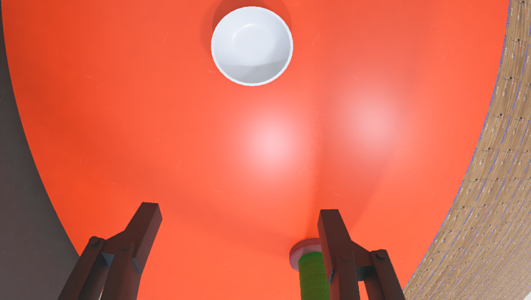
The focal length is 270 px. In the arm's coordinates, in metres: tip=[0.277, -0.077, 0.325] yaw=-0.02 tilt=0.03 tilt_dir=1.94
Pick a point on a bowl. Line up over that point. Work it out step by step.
Bowl: pixel (252, 45)
Going straight down, the gripper lands at: (257, 81)
Error right in the picture: about -0.008 m
Error up in the picture: about 0.046 m
Picture right, in the arm's axes = (cos(yaw), sin(yaw)) = (cos(-0.02), sin(-0.02)) = (1.000, -0.020)
Picture up, in the arm's axes = (-sin(yaw), cos(yaw)) = (0.020, 1.000)
Move = error right * picture right + error up * picture up = -0.008 * (1.000, -0.020) + 0.046 * (0.020, 1.000) = (-0.007, 0.046) m
Goal = tip + move = (0.277, -0.077) + (-0.007, 0.046) = (0.270, -0.031) m
Distance to move = sqrt((-0.007)^2 + 0.046^2) = 0.047 m
Already lined up (within 0.02 m)? 0.047 >= 0.02, so no
